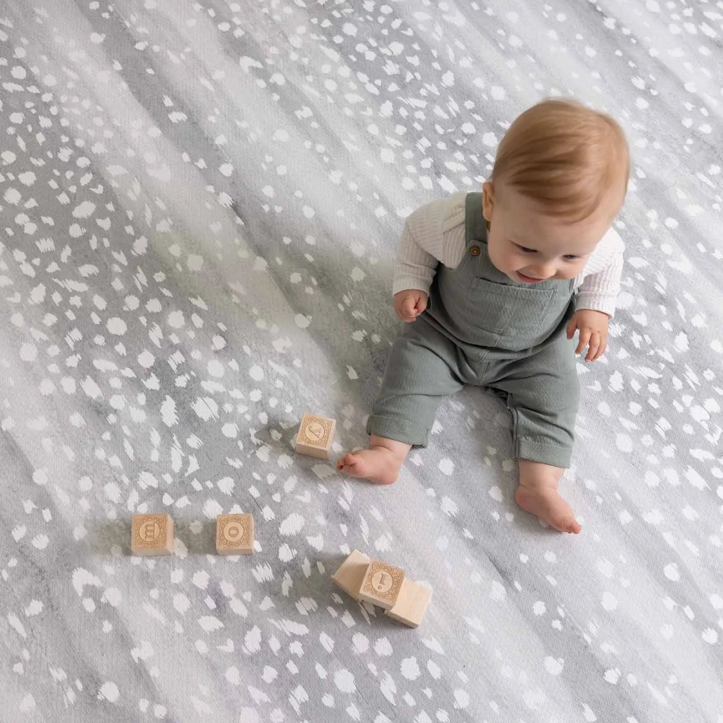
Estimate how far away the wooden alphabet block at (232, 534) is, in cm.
92.3
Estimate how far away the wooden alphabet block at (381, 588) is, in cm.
89.2
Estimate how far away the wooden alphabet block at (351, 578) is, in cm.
92.3
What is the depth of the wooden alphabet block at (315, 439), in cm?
97.5
